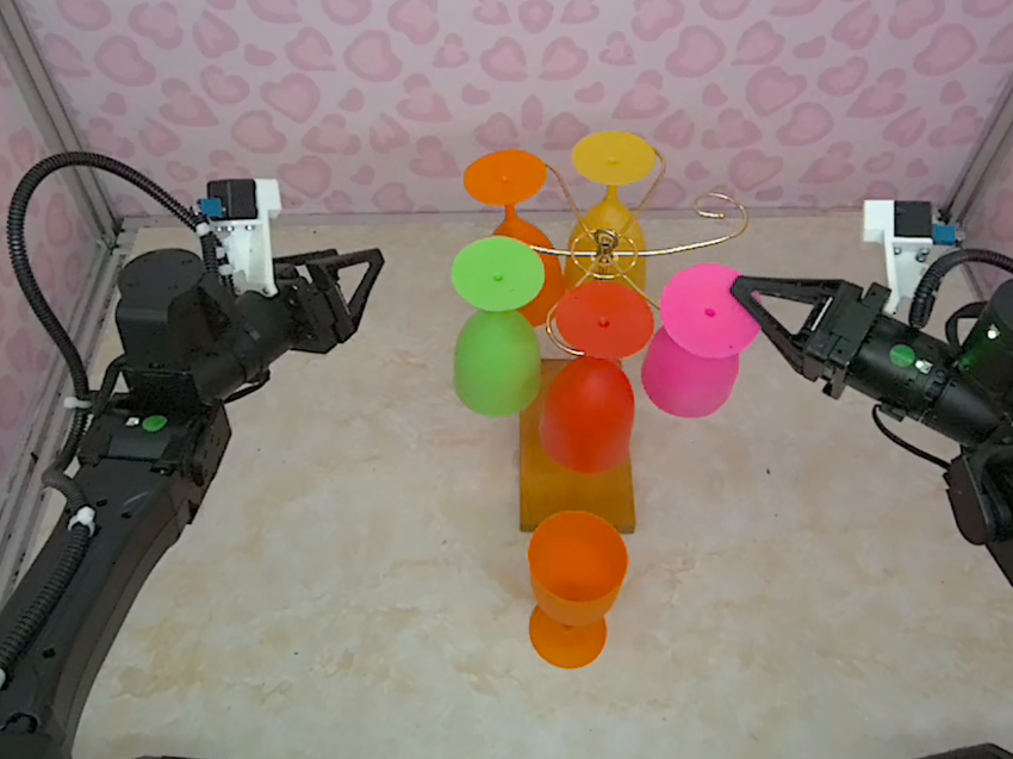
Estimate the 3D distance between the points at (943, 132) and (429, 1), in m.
0.693
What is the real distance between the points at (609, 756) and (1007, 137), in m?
0.891
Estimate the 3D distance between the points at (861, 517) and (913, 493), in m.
0.067
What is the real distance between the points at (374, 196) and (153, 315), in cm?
68.8
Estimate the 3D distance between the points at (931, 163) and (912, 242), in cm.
66.4
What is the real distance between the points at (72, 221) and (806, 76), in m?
0.971
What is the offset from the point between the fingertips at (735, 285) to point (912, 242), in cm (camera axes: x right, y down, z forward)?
11.4, -3.0, -3.9
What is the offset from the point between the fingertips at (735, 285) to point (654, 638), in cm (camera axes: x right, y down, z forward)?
-2.4, 34.2, 19.6
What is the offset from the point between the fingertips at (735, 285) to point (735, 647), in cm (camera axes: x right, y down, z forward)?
5.3, 34.8, 19.0
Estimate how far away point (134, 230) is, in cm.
123.8
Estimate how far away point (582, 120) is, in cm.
114.9
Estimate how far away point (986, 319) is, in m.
0.537
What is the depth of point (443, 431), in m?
1.015
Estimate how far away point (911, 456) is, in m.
0.608
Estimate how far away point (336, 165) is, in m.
1.199
